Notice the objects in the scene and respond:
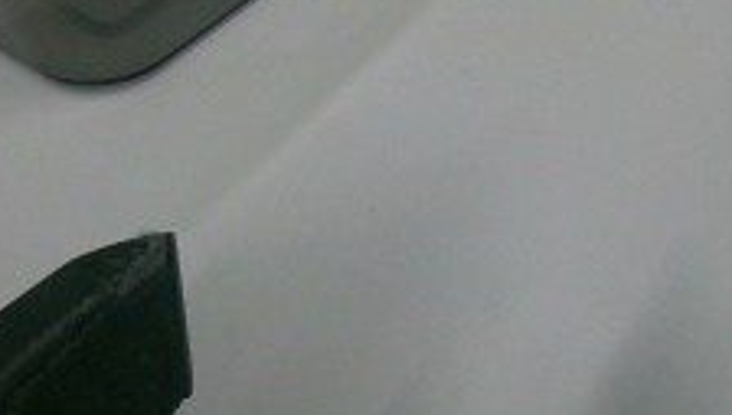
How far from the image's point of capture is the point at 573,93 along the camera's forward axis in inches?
7.47

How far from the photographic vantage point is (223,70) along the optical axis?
0.196 metres

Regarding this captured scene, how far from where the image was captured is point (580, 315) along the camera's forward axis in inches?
5.96

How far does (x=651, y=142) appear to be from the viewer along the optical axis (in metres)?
0.179

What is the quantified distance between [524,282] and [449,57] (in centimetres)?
7.3

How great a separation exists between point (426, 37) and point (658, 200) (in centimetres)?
8.0

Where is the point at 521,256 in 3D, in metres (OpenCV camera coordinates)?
(0.036, 0.011, 0.161)

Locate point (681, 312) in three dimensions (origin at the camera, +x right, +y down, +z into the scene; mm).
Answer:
(71, 24, 151)

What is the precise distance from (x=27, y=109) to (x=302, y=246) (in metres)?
0.080

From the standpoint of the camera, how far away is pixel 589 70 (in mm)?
195

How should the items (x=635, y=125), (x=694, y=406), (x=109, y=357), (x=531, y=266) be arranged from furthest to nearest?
(x=635, y=125)
(x=531, y=266)
(x=694, y=406)
(x=109, y=357)

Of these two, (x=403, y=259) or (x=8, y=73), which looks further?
(x=8, y=73)

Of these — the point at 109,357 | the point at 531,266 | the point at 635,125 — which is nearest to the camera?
the point at 109,357

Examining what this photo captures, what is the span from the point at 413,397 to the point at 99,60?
0.396ft

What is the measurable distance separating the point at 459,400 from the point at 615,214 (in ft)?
0.201

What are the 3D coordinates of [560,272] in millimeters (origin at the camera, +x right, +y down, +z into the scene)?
(45, 15, 158)

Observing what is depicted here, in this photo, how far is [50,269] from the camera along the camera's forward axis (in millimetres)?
161

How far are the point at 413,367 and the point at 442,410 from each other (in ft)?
0.035

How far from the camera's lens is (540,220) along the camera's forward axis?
166mm

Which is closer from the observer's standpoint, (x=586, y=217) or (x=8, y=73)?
(x=586, y=217)

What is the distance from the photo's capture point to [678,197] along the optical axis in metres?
0.169

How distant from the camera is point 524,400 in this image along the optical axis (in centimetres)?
14.1
